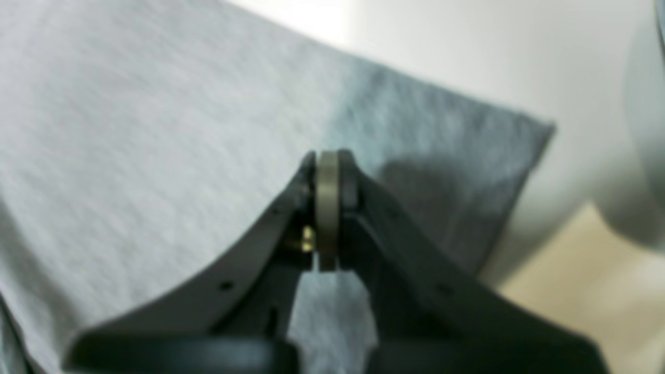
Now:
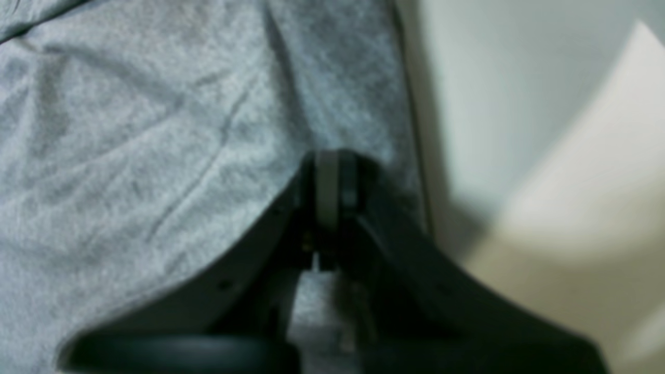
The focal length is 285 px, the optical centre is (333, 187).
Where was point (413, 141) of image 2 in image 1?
hidden
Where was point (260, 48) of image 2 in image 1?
hidden
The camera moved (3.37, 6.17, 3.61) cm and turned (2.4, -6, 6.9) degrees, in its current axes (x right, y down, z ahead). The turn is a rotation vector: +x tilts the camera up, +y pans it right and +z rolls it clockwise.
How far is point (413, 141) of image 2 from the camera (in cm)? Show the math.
Match in image 1: hidden, so can't triangulate
Depth by eye ~ 10.8 cm
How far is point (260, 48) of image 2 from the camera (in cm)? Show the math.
Match in image 1: hidden, so can't triangulate
Depth by eye ~ 12.5 cm
